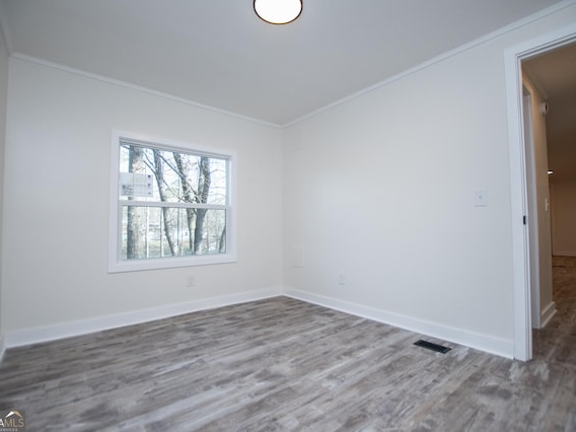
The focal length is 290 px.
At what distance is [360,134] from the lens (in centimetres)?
330

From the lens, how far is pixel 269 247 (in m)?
4.22

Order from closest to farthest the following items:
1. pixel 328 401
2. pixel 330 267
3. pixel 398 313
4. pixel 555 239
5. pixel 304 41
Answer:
pixel 328 401, pixel 304 41, pixel 398 313, pixel 330 267, pixel 555 239

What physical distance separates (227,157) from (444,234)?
109 inches

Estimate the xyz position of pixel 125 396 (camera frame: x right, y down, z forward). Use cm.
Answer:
(-97, 107, 169)

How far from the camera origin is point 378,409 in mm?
1566

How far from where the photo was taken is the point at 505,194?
2.22 m

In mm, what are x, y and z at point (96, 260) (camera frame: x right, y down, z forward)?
(-1890, 436, 2820)

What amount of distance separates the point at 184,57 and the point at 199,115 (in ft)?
3.35

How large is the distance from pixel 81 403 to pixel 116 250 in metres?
1.60

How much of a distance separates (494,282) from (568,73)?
232 centimetres

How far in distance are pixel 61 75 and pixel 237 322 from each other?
9.70 feet

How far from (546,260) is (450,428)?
2.70m

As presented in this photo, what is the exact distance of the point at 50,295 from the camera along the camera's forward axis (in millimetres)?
2572

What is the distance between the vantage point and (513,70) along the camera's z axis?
219 cm

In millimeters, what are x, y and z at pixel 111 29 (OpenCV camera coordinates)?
(-1379, -1450, 2224)

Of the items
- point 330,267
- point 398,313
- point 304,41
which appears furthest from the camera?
point 330,267

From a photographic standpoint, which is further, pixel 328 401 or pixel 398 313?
pixel 398 313

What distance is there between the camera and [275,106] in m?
3.71

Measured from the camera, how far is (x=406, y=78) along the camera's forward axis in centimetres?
288

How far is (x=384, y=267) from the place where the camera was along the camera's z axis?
3.00 meters

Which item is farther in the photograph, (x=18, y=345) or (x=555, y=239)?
(x=555, y=239)

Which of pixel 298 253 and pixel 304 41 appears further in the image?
pixel 298 253
